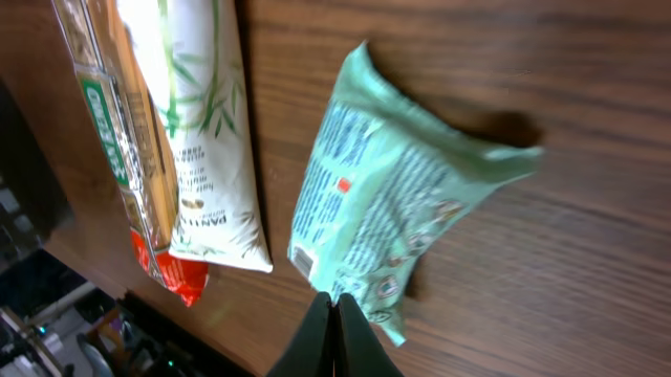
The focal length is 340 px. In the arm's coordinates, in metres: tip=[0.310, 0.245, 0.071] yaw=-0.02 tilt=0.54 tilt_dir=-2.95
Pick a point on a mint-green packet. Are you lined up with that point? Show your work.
Mint-green packet: pixel (402, 174)
Going straight down, the gripper lands at: (399, 218)
Gap right in the image ≈ -0.001 m
Gap up in the image ≈ 0.018 m
Image right, in the arm's axes = (cos(yaw), sin(yaw)) = (cos(-0.02), sin(-0.02)) = (1.000, -0.020)
Image up, in the arm's axes = (-sin(yaw), cos(yaw)) = (0.020, 1.000)
Move = gap right * image right + gap up * image up = -0.001 * (1.000, -0.020) + 0.018 * (0.020, 1.000) = (-0.001, 0.018) m
New position = tip + move = (0.310, 0.245) + (-0.001, 0.018) = (0.309, 0.263) m
Length of the move = sqrt((-0.001)^2 + 0.018^2) = 0.018 m
Lined up (within 0.02 m)? 0.018 < 0.02, so yes
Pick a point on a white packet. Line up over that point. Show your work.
White packet: pixel (185, 37)
Going straight down, the gripper lands at: (399, 218)
Gap right in the image ≈ -0.094 m
Gap up in the image ≈ 0.060 m
Image right, in the arm's axes = (cos(yaw), sin(yaw)) = (cos(-0.02), sin(-0.02)) = (1.000, -0.020)
Image up, in the arm's axes = (-sin(yaw), cos(yaw)) = (0.020, 1.000)
Move = gap right * image right + gap up * image up = -0.094 * (1.000, -0.020) + 0.060 * (0.020, 1.000) = (-0.093, 0.062) m
New position = tip + move = (0.310, 0.245) + (-0.093, 0.062) = (0.217, 0.307) m
Length of the move = sqrt((-0.093)^2 + 0.062^2) = 0.112 m
Lined up to begin with (within 0.02 m)? 0.112 >= 0.02, so no
